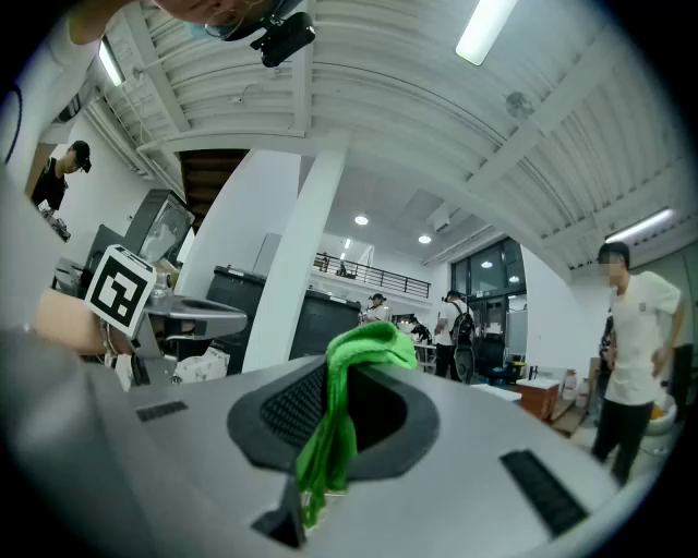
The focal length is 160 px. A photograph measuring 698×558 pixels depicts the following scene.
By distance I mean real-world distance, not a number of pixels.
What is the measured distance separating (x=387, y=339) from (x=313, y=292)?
1070mm

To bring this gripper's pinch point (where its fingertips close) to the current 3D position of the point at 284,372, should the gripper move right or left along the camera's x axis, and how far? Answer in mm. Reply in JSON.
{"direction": "left", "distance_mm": 22}

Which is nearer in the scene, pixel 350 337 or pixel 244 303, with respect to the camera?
pixel 350 337

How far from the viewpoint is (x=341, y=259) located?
6.384 meters

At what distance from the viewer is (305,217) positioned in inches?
39.13

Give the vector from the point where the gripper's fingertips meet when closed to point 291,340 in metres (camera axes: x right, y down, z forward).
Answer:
(-0.299, 0.332, 0.844)

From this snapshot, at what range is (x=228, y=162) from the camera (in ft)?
4.888

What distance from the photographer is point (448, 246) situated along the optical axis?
5.484 meters

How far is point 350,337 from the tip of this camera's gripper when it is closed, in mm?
22

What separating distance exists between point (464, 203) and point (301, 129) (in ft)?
6.013

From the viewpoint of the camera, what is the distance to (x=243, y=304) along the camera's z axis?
106.1 centimetres

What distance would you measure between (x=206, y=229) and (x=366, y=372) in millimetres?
1572

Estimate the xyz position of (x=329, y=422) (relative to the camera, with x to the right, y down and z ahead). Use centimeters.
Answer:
(-0.8, 9.5, 8.8)

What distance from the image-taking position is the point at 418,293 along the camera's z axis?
21.144ft

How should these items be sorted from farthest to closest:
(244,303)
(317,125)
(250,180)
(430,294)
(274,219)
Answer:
(430,294) → (274,219) → (250,180) → (317,125) → (244,303)

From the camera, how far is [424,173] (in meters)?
1.332

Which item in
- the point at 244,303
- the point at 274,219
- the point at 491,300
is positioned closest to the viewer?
the point at 244,303

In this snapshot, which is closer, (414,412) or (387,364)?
(414,412)

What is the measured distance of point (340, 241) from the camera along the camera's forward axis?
649.5 cm

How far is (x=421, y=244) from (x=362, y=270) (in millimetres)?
2651

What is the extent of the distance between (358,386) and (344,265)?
6237 mm

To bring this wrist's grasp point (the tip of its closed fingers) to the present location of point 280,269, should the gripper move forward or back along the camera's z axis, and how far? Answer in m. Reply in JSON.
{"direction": "forward", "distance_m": 0.790}

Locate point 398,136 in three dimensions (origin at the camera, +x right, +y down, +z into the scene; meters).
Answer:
(0.539, -1.339, 1.234)

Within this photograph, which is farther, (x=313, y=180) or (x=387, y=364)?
(x=313, y=180)

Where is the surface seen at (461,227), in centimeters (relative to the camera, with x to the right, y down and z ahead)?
(403.2, -170.0, 469.1)

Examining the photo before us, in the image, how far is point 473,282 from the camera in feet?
15.648

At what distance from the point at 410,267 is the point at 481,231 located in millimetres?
3079
